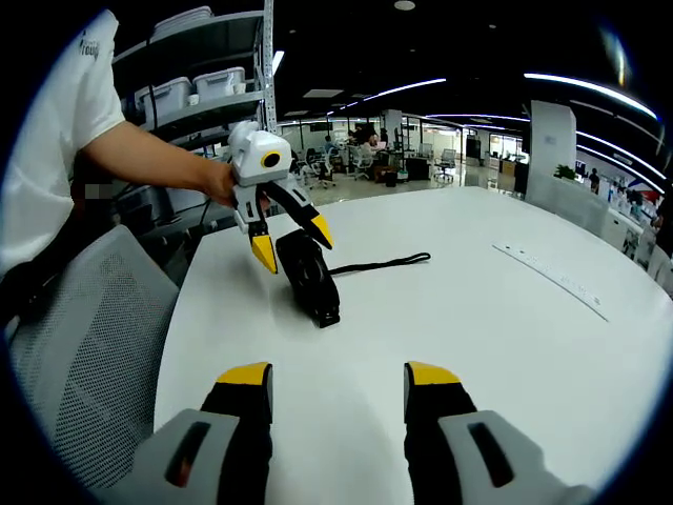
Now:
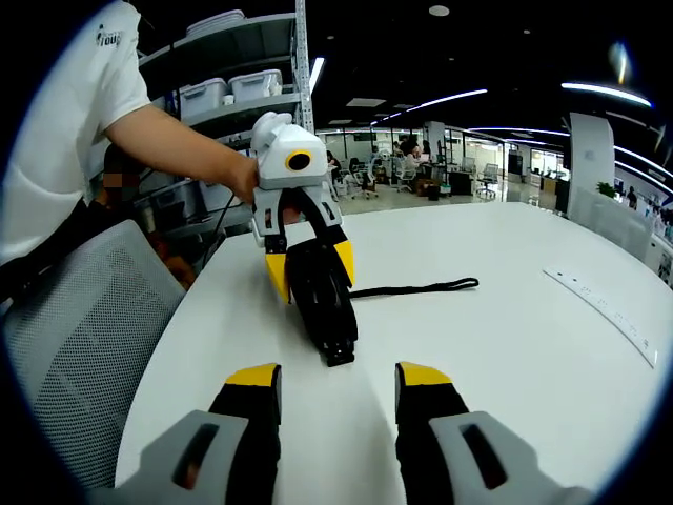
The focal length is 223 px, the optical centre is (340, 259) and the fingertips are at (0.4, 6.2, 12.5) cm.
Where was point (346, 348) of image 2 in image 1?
[333, 311]
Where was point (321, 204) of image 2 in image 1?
[292, 191]
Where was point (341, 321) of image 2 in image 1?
[325, 292]
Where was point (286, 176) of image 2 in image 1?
[261, 173]
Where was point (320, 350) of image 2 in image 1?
[312, 317]
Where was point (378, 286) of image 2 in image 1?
[347, 264]
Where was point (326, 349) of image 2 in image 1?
[317, 315]
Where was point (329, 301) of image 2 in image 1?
[315, 277]
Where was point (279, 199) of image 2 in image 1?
[255, 193]
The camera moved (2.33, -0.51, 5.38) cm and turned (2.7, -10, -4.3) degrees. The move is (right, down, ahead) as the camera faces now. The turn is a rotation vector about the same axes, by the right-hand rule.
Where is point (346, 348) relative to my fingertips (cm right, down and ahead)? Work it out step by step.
Match in image 1: (333, 311)
Lens distortion: too large to triangulate
Depth ≈ 17.6 cm
Right of the camera ≈ 0.5 cm
Down from the camera ≈ 7.4 cm
From the fingertips = (right, down, depth) - fingertips = (0.5, 7.4, 17.6) - (0.4, 6.2, 12.5) = (0.1, 1.2, 5.1) cm
Is that point where the fingertips would close? no
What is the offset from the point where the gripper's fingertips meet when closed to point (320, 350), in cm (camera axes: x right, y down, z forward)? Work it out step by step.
Match in image 1: (312, 317)
Lens distortion: small
With the camera's turn undone = (312, 317) rotated by (-2.7, 10, 4.3) degrees = (346, 327)
Shift in x = 346 - 320 = 26 px
Pixels from centre = 346 - 340 = 6 px
Depth = (focal length × move right - pixels from centre × move ahead) / shift = (223 × 2.33 - 6 × 5.38) / 26 = (519.59 - 32.28) / 26 = 487.31 / 26 = 18.7 cm
Right of the camera ≈ -1.8 cm
Down from the camera ≈ 8.2 cm
From the fingertips = (right, down, depth) - fingertips = (-1.8, 8.2, 18.7) - (0.4, 6.2, 12.5) = (-2.2, 2.0, 6.2) cm
Is that point where the fingertips would close? no
